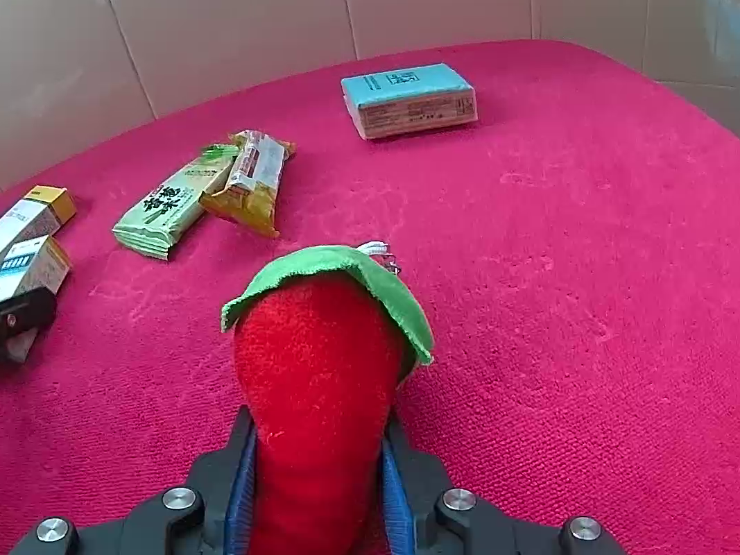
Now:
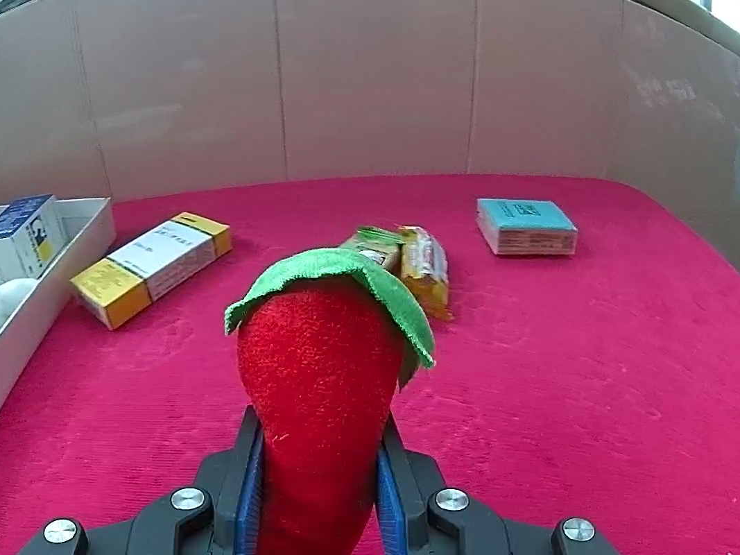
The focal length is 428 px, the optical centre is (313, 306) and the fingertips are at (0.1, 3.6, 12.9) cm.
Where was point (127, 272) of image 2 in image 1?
out of view
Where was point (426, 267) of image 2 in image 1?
[236, 177]
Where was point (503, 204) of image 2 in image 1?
[370, 78]
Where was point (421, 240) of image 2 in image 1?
[247, 144]
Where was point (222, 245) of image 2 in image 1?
[63, 210]
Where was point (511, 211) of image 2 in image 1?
[379, 84]
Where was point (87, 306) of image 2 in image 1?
out of view
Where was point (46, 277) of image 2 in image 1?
out of view
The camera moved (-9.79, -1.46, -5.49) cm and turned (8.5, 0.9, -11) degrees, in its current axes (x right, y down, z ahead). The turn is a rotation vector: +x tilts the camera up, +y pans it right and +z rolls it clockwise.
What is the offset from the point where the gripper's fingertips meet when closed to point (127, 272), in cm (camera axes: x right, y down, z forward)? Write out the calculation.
Match in image 1: out of view, so can't triangulate
Estimated depth ≈ 27.7 cm
Right of the camera ≈ -12.9 cm
Down from the camera ≈ -2.4 cm
From the fingertips = (right, down, depth) - fingertips = (-12.9, -2.4, 27.7) - (0.1, 3.6, 12.9) = (-13.0, -6.0, 14.8) cm
Is that point where the fingertips would close? no
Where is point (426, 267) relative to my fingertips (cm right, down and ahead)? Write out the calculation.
Match in image 1: (236, 177)
Lens distortion: small
Without the rotation = (236, 177) rotated by (-8.5, -0.9, 11) degrees = (251, 231)
Disparity in x = 251 - 426 = -175 px
Pixels from centre = 251 - 313 = -62 px
Depth = (focal length × move right - pixels from centre × move ahead) / disparity = (428 × (-9.79) - (-62) × (-5.49)) / (-175) = (-4190.12 - 340.38) / (-175) = -4530.5 / (-175) = 25.9 cm
Right of the camera ≈ 7.0 cm
Down from the camera ≈ -2.4 cm
From the fingertips = (right, down, depth) - fingertips = (7.0, -2.4, 25.9) - (0.1, 3.6, 12.9) = (6.9, -6.0, 13.0) cm
Is that point where the fingertips would close? no
